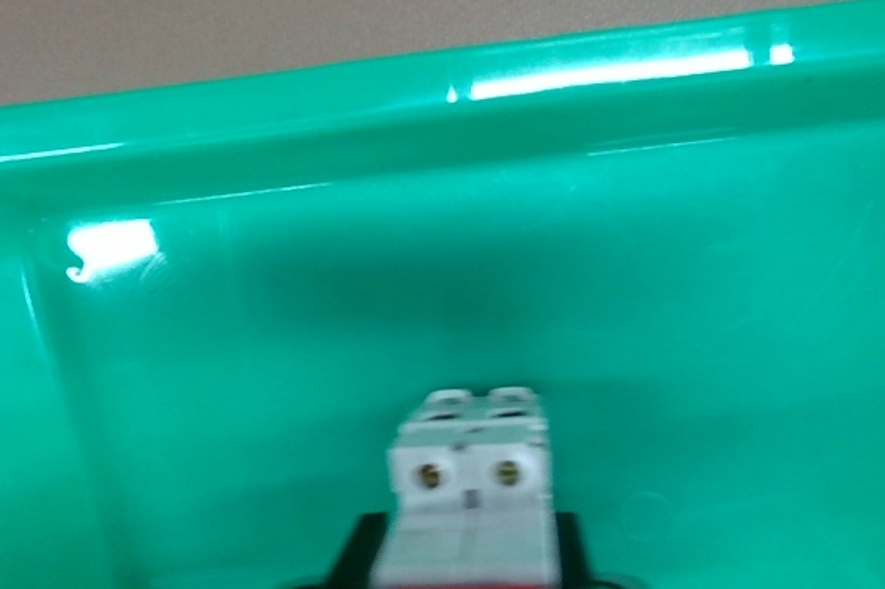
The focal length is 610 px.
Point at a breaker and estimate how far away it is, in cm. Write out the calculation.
Location: (465, 580)
Opposite edges: (385, 542), (556, 542)
Size in the image = 556 − 385 = 171 px
Actual size ≈ 3.6 cm
Depth = focal length × actual size ÷ size in the image = 610 × 3.6 ÷ 171 = 12.8 cm
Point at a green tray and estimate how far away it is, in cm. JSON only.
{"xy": [720, 232], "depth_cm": 16.9}
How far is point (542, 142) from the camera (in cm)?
16.0
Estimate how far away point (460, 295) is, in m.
0.175
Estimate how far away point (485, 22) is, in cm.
16.1
